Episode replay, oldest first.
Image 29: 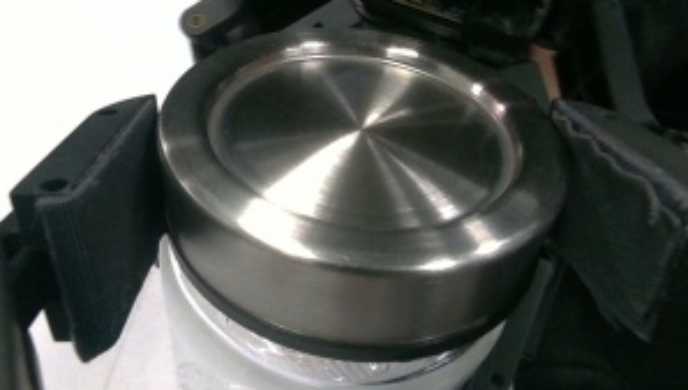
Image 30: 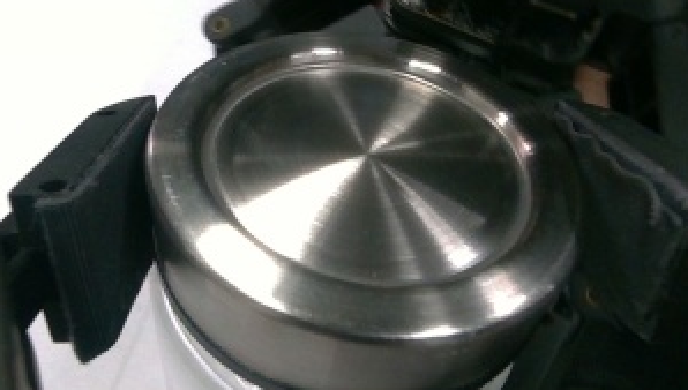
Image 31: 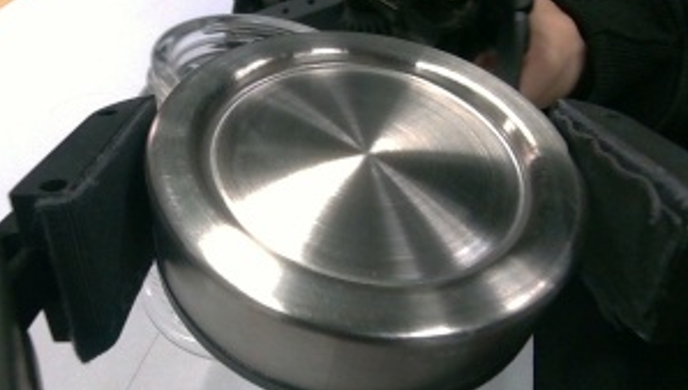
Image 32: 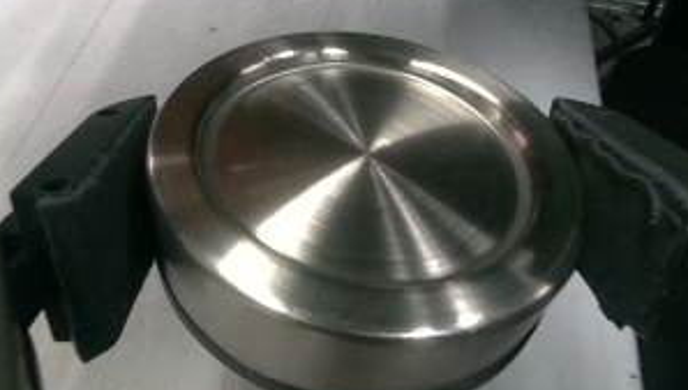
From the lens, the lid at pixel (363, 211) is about 80 mm away.
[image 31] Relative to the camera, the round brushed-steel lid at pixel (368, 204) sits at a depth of 80 mm.
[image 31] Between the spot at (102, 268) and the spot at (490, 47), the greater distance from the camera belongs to the spot at (490, 47).
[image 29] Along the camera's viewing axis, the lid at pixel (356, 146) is 85 mm out.
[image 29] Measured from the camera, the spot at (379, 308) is 76 mm away.
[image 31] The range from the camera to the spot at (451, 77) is 100 mm.
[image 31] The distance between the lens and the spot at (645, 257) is 78 mm.
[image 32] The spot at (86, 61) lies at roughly 187 mm from the camera.
